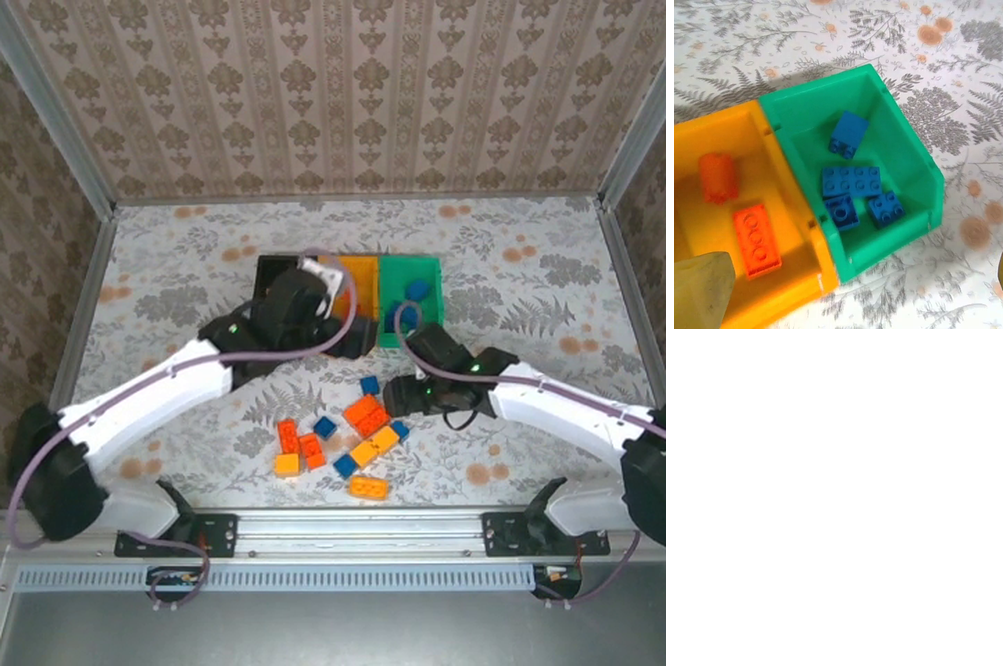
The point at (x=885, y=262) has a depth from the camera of 28.3 cm.
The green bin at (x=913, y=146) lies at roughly 24.9 cm from the camera.
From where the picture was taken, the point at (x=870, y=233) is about 28.8 cm away.
